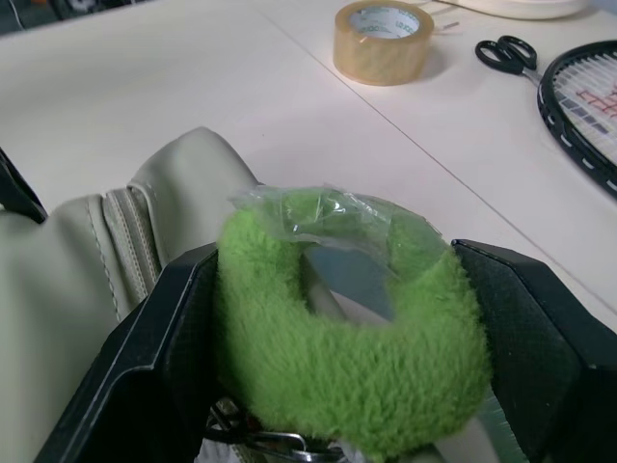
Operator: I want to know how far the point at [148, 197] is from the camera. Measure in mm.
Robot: approx. 110 millimetres
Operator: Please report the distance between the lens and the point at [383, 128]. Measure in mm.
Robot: approx. 359 millimetres
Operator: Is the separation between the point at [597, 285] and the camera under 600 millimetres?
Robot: yes
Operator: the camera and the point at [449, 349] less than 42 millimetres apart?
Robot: no
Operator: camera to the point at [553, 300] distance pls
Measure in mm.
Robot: approx. 65 millimetres
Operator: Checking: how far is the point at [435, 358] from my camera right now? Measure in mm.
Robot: approx. 72 millimetres
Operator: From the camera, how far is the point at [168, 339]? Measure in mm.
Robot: approx. 62 millimetres
